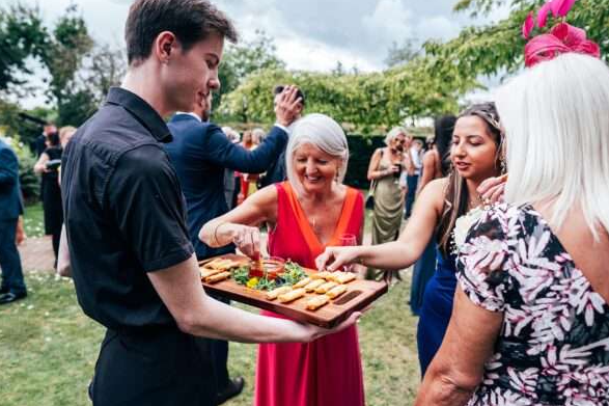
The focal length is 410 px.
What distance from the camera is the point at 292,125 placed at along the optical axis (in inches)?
141

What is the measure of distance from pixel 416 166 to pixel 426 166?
746 centimetres

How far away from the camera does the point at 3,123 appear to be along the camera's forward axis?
67.3 feet

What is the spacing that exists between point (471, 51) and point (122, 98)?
5.93 m

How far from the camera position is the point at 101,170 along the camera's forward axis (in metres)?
1.21

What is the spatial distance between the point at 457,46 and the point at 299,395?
6156mm

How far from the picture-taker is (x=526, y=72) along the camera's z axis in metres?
1.30

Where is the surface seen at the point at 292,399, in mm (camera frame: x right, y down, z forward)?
(-74, 1168, 2440)

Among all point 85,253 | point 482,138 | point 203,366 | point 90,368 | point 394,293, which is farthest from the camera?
point 394,293

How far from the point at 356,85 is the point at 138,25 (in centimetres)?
1360

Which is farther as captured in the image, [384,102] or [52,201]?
[384,102]

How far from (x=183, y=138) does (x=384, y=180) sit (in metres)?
4.35

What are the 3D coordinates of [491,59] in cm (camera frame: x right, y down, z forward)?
(272, -208, 593)

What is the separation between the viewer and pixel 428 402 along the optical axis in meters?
1.43

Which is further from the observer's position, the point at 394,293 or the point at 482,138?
the point at 394,293

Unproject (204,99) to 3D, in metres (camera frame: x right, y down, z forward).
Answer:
(-0.38, -0.39, 1.55)

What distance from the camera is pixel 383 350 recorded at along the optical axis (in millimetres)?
4619

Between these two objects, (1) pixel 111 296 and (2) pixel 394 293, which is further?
(2) pixel 394 293

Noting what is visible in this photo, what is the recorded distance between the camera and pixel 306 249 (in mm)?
2570

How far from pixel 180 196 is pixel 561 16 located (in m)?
1.47

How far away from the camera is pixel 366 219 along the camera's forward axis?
12015 millimetres

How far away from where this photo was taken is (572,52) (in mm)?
1341

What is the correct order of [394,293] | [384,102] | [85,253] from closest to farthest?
1. [85,253]
2. [394,293]
3. [384,102]
